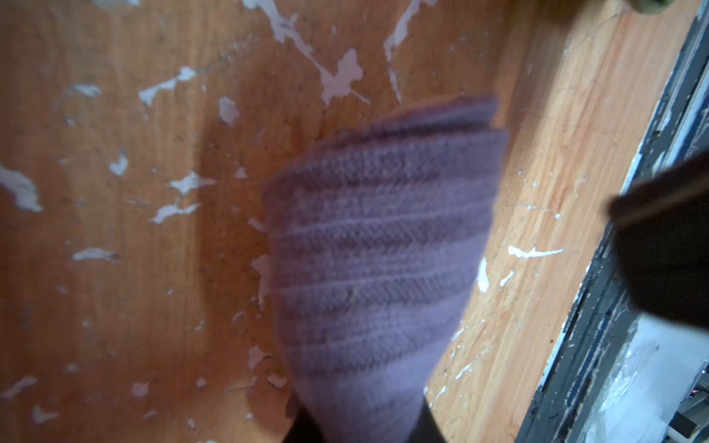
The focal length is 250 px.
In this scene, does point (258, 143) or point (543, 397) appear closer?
point (258, 143)

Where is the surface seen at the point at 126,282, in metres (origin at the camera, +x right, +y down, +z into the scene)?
(-0.068, 0.019, 0.072)

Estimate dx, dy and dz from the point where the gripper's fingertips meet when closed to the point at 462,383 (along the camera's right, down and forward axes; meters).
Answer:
(0.063, 0.046, 0.058)

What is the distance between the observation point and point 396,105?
0.088 meters

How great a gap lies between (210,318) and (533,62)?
157 millimetres

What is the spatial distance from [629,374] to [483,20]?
0.386 m

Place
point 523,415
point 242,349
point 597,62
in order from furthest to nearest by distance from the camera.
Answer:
1. point 523,415
2. point 597,62
3. point 242,349

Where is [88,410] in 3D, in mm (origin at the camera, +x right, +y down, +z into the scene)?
(-85, 57, 77)

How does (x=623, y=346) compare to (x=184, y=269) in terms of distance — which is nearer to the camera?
(x=184, y=269)

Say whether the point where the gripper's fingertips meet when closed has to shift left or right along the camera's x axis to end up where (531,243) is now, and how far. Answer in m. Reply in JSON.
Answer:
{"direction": "right", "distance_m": 0.097}

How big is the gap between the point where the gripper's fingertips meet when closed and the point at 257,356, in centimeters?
3.8

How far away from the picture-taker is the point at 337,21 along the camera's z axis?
0.074 metres

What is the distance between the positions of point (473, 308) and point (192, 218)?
0.136 m

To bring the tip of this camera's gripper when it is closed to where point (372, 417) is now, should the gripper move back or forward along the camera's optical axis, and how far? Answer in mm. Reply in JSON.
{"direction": "back", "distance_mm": 36}

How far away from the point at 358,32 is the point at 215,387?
125mm

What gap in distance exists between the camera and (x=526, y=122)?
0.113 meters

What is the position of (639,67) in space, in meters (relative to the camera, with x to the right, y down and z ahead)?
(0.151, -0.074, 0.134)

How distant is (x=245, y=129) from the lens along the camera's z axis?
73mm

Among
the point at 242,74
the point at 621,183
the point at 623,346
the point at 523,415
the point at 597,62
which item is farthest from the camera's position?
the point at 623,346

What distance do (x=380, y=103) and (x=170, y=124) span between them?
0.062m

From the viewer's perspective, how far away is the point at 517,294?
148mm

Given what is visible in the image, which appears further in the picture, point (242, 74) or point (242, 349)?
point (242, 349)

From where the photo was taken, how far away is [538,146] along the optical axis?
0.120 meters

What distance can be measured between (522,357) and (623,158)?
0.135 meters

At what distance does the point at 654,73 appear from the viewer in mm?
140

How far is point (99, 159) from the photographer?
0.205ft

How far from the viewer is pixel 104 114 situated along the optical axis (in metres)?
0.060
